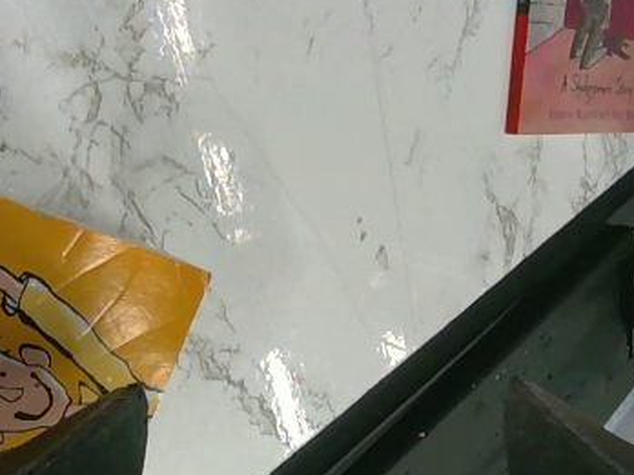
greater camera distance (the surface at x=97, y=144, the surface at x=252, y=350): The surface at x=252, y=350
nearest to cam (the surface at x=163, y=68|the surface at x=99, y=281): The surface at x=99, y=281
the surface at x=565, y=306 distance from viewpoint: 0.371 m
